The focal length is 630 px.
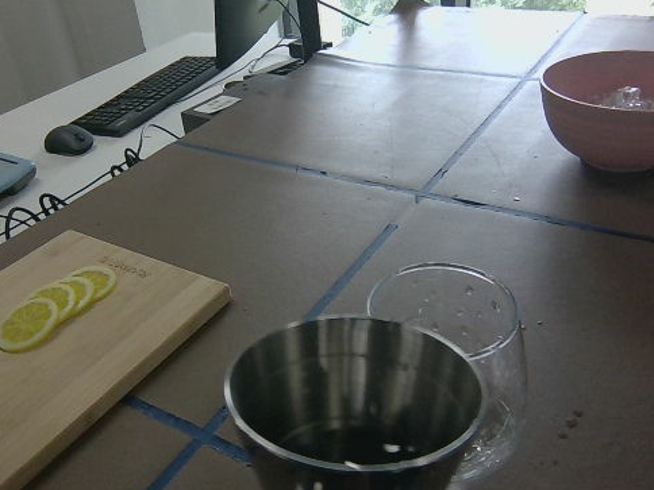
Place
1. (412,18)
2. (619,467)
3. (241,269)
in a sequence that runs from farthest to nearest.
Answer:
(412,18) > (241,269) > (619,467)

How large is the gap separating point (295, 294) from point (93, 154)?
2.435 feet

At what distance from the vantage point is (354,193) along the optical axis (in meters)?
0.748

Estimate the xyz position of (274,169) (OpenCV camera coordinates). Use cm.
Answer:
(-6.8, -9.9, 81.8)

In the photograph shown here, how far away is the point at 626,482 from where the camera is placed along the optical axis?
40.7 centimetres

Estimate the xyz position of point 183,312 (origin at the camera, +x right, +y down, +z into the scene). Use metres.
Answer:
(-0.130, 0.061, 0.562)

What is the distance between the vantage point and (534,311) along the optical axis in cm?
55.1

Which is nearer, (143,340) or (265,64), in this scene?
(143,340)

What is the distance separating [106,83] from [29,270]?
102.0 centimetres

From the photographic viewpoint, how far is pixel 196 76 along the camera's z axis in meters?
1.470

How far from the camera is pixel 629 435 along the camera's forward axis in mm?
437

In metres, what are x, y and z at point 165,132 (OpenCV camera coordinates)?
(-0.323, -0.224, 1.245)

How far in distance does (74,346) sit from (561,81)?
0.638m

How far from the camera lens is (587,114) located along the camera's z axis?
0.682 m

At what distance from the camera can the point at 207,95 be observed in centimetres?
140.4

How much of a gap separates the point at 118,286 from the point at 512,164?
0.481 metres

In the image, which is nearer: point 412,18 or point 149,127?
point 149,127

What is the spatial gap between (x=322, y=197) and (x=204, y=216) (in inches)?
5.53

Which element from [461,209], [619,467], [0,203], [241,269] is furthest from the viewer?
[0,203]

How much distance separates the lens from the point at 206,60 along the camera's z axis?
1583 millimetres

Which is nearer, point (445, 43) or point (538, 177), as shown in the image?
point (538, 177)

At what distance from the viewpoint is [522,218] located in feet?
2.208

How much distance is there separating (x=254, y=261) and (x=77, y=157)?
2.225 ft
